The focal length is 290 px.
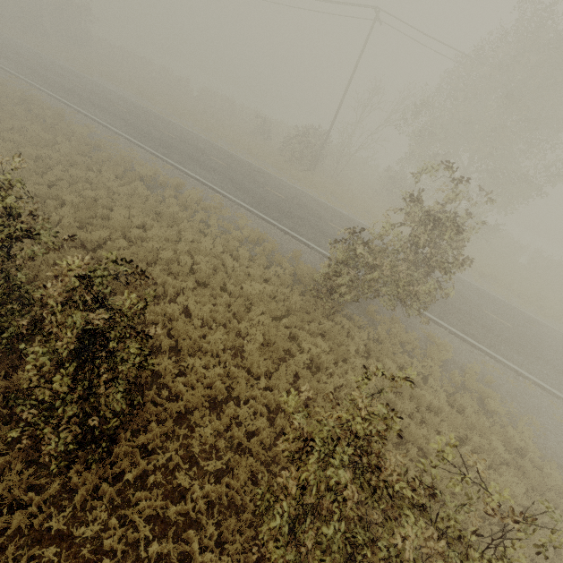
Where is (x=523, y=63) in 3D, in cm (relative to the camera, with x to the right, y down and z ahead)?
(1298, -1174, 1543)

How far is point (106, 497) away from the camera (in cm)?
512

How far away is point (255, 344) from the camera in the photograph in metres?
8.70

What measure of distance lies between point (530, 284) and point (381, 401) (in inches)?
876

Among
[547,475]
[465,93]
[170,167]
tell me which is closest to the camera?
[547,475]

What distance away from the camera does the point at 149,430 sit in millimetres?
6268

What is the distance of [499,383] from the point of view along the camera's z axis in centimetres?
1157

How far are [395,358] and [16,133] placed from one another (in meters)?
20.0

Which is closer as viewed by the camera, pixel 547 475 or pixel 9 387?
pixel 9 387

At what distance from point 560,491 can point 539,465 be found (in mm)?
734

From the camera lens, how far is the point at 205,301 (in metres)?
9.62

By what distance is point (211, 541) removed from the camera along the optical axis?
17.2ft

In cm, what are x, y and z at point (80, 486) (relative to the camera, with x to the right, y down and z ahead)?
(-362, 367, 512)

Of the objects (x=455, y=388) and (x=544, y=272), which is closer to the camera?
(x=455, y=388)

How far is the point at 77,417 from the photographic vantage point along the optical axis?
16.6 feet

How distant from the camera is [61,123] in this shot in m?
16.2

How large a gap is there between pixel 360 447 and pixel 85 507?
5.04 metres

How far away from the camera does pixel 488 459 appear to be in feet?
27.5

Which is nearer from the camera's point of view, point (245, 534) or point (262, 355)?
point (245, 534)

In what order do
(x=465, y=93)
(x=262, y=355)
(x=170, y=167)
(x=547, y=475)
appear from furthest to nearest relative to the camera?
1. (x=465, y=93)
2. (x=170, y=167)
3. (x=547, y=475)
4. (x=262, y=355)

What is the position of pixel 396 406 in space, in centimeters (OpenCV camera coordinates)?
(355, 389, 890)
